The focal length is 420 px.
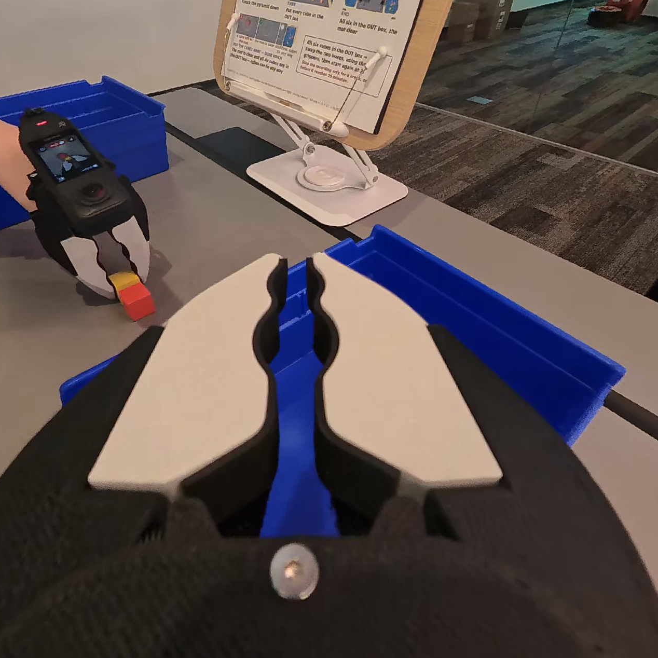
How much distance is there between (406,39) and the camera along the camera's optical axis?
1.241 ft

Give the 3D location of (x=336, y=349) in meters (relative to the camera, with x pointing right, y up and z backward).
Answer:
(0.001, -0.004, -0.092)

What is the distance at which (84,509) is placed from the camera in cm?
6.2

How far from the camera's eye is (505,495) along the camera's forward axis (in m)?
0.068

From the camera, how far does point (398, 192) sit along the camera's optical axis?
2.003 feet

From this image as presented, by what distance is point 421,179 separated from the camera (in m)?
2.142

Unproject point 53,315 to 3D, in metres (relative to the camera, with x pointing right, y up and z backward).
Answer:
(-0.291, 0.017, -0.421)

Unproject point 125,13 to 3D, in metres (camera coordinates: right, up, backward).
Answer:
(-1.350, 2.092, -2.427)

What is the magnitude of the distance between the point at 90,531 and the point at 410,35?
45.7cm

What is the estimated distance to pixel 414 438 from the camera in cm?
7.5

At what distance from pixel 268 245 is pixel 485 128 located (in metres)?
2.703

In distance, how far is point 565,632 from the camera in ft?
0.169

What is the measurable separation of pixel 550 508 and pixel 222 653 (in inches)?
1.88

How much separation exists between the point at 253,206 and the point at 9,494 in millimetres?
553

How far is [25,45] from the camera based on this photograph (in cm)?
217.6

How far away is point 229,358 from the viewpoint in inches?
3.43
